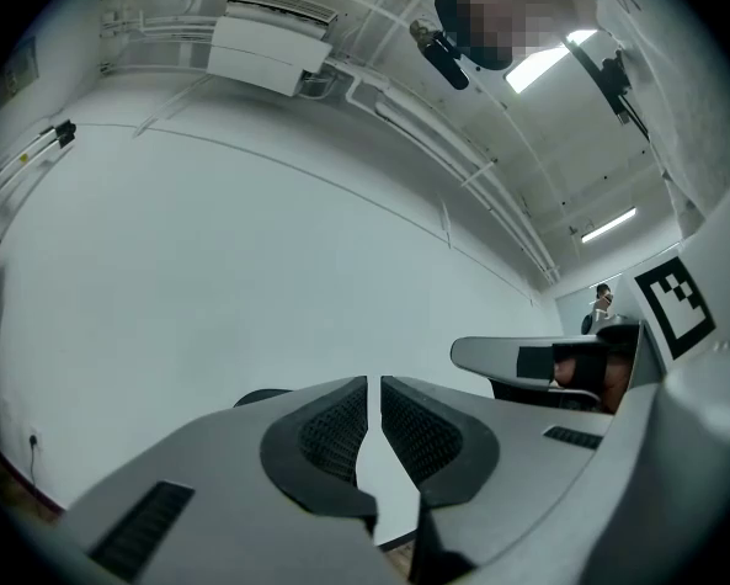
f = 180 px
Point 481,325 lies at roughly 1.52 m from the camera.
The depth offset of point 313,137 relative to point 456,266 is -0.38 m.
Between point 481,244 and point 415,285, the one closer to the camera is point 415,285.
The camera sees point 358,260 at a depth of 1.03 m.
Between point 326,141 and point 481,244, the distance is 2.17 m.
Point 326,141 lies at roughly 1.28 m from the camera.
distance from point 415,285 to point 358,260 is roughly 0.43 m
